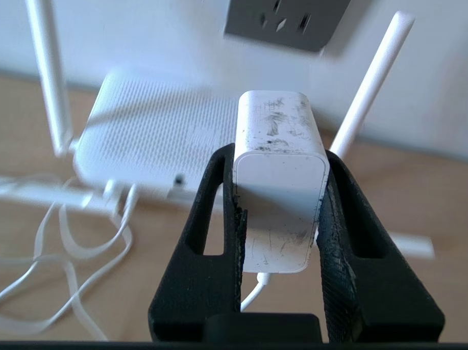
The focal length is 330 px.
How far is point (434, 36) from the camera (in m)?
0.283
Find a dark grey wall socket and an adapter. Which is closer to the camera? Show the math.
Dark grey wall socket: at (289, 14), depth ~ 26.1 cm
Adapter: at (277, 187), depth ~ 10.5 cm
Comparison: 10.5 < 26.1
Closer: adapter
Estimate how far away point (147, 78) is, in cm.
32.9
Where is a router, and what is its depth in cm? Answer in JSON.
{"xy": [154, 136], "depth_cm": 30.2}
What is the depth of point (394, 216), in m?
0.381
